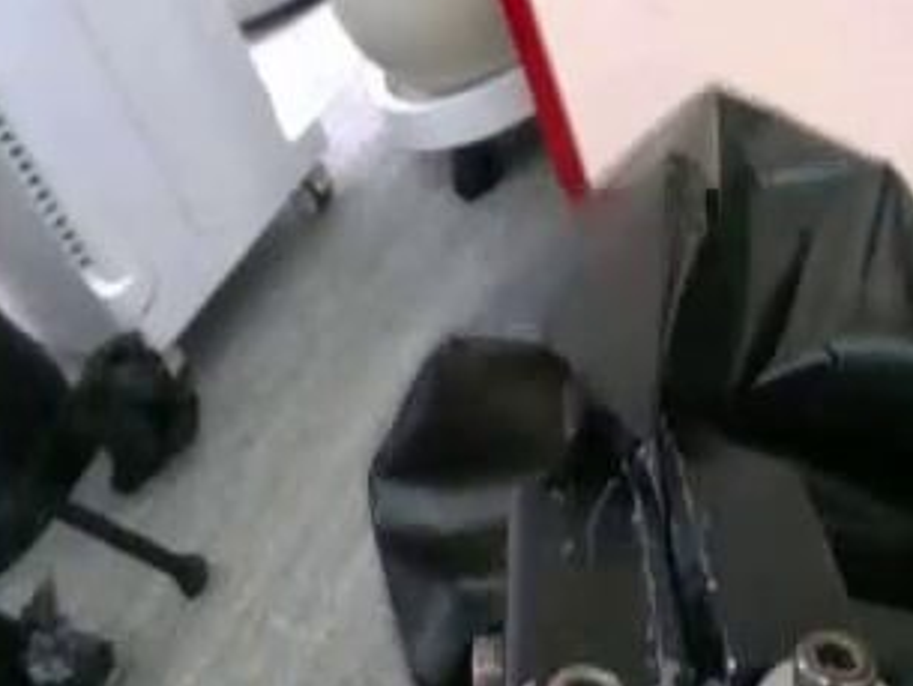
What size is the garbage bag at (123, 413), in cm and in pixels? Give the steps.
Actual span ≈ 11.1 cm
Edge pixels: (91, 443), (169, 372)
Span in the image = sqrt((169 - 91)^2 + (443 - 372)^2) = 105 px
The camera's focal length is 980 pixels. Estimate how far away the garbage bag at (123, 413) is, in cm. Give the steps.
Distance = focal length * actual span / span in the image = 980 * 11.1 / 105 = 103.6 cm
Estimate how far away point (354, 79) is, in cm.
156.4
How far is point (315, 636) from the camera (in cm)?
81.1
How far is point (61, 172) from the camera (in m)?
1.04
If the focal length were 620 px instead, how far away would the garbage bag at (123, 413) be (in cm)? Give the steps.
Distance = focal length * actual span / span in the image = 620 * 11.1 / 105 = 65.5 cm
